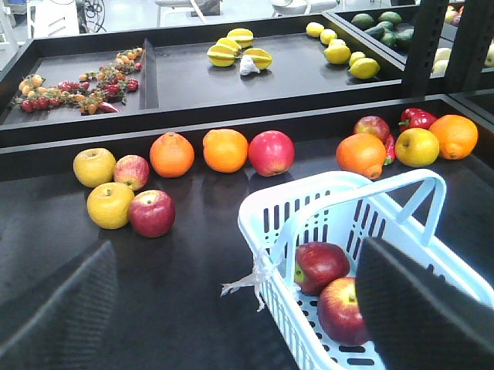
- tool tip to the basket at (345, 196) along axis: 22 cm.
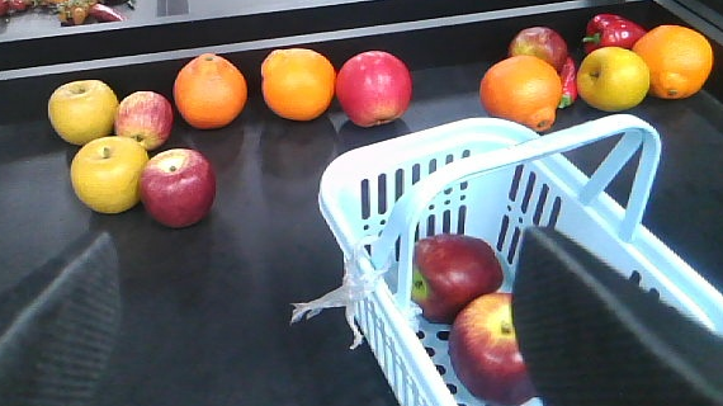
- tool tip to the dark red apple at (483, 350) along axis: 26 cm.
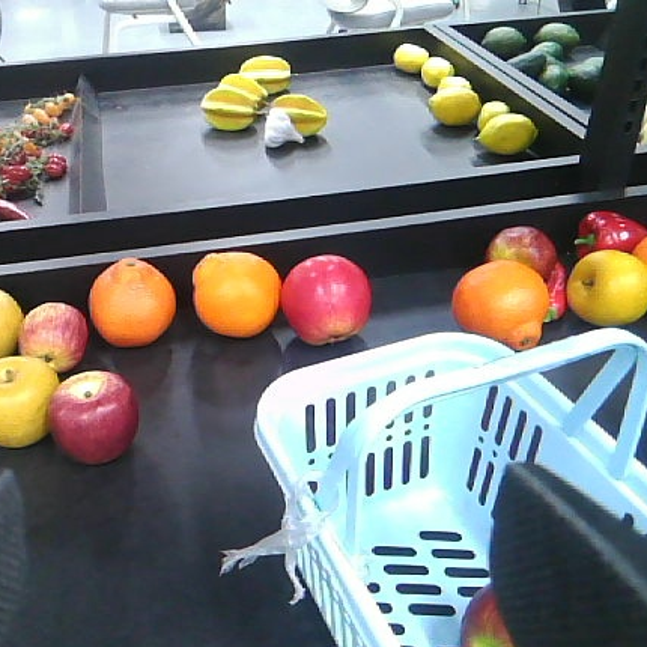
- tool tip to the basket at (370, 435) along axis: 21 cm.
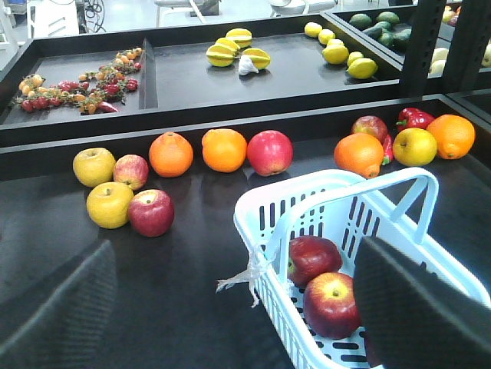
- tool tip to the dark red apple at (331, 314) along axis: 26 cm.
